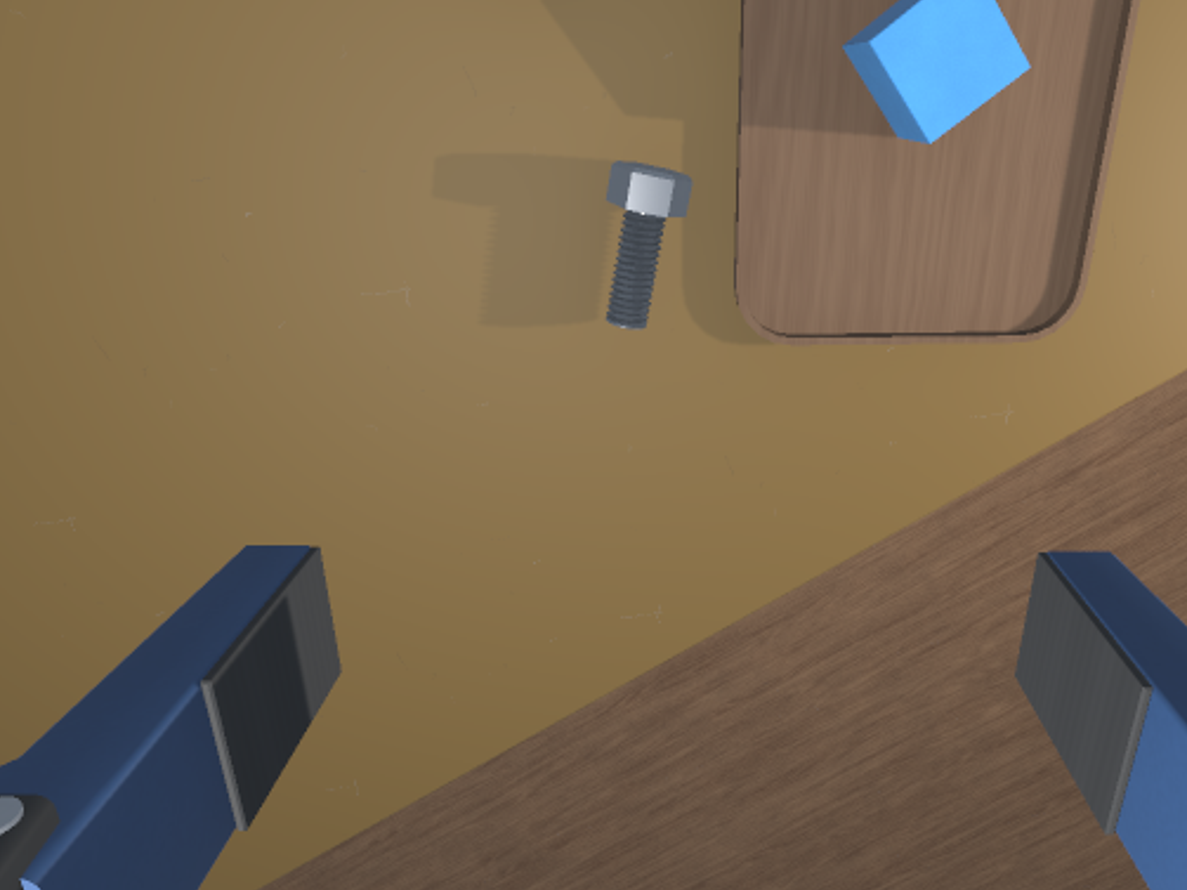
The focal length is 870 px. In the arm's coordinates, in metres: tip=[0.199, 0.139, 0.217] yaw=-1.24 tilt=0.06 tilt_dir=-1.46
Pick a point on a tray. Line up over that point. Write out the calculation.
Tray: pixel (1006, 173)
Going straight down, the gripper lands at: (647, 256)
Offset right in the picture: about 0.165 m
Offset up in the picture: about 0.035 m
Picture right, in the arm's axes = (cos(yaw), sin(yaw)) = (cos(-1.24), sin(-1.24)) = (0.325, -0.946)
Picture up, in the arm's axes = (-sin(yaw), cos(yaw)) = (0.946, 0.325)
Move = offset right * picture right + offset up * picture up = 0.165 * (0.325, -0.946) + 0.035 * (0.946, 0.325) = (0.087, -0.145) m
New position = tip + move = (0.199, 0.139) + (0.087, -0.145) = (0.286, -0.006) m
Length of the move = sqrt(0.087^2 + (-0.145)^2) = 0.169 m
Lined up already (within 0.02 m)? 0.169 >= 0.02, so no
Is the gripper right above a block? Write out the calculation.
Block: pixel (938, 53)
Going straight down, the gripper lands at: (647, 256)
Offset right in the picture: about 0.112 m
Offset up in the picture: about 0.083 m
Picture right, in the arm's axes = (cos(yaw), sin(yaw)) = (cos(-1.24), sin(-1.24)) = (0.325, -0.946)
Picture up, in the arm's axes = (-sin(yaw), cos(yaw)) = (0.946, 0.325)
Move = offset right * picture right + offset up * picture up = 0.112 * (0.325, -0.946) + 0.083 * (0.946, 0.325) = (0.115, -0.079) m
New position = tip + move = (0.199, 0.139) + (0.115, -0.079) = (0.314, 0.060) m
Length of the move = sqrt(0.115^2 + (-0.079)^2) = 0.140 m
Lined up (within 0.02 m)? 0.140 >= 0.02, so no
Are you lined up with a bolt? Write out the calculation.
Bolt: pixel (640, 234)
Going straight down, the gripper lands at: (647, 256)
Offset right in the picture: about -0.003 m
Offset up in the picture: about 0.010 m
Picture right, in the arm's axes = (cos(yaw), sin(yaw)) = (cos(-1.24), sin(-1.24)) = (0.325, -0.946)
Picture up, in the arm's axes = (-sin(yaw), cos(yaw)) = (0.946, 0.325)
Move = offset right * picture right + offset up * picture up = -0.003 * (0.325, -0.946) + 0.010 * (0.946, 0.325) = (0.008, 0.006) m
New position = tip + move = (0.199, 0.139) + (0.008, 0.006) = (0.207, 0.145) m
Length of the move = sqrt(0.008^2 + 0.006^2) = 0.010 m
Lined up (within 0.02 m)? 0.010 < 0.02, so yes
